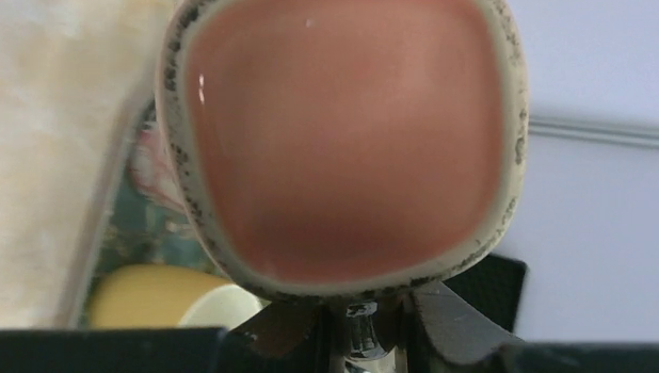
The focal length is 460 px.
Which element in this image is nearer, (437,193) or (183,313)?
(437,193)

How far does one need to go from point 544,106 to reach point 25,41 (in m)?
0.865

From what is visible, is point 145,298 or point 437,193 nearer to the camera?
point 437,193

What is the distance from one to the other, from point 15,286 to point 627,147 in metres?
0.976

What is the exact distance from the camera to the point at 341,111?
0.244 feet

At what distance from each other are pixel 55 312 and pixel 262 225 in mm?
309

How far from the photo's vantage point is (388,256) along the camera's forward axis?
0.280ft

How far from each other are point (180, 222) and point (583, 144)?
2.723 ft

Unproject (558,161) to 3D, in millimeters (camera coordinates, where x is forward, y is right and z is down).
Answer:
(921, 477, -53)

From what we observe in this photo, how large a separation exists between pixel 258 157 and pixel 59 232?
0.295 meters

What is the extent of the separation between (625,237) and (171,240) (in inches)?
32.41

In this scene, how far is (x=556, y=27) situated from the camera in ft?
2.323

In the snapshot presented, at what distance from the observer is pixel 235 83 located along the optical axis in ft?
0.240

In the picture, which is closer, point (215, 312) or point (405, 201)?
point (405, 201)

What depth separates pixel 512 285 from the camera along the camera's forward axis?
0.873 meters

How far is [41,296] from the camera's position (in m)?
0.316

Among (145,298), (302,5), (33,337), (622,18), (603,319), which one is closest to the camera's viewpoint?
(33,337)

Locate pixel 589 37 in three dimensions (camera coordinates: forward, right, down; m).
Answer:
(0.705, 0.418, -0.240)

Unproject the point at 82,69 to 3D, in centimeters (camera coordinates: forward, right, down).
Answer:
(31.3, -16.0, -7.6)

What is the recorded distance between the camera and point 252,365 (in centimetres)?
3.8

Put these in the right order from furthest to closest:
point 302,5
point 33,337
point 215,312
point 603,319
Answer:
point 603,319 → point 215,312 → point 302,5 → point 33,337

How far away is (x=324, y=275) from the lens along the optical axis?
0.087 meters

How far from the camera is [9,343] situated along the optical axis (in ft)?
0.119
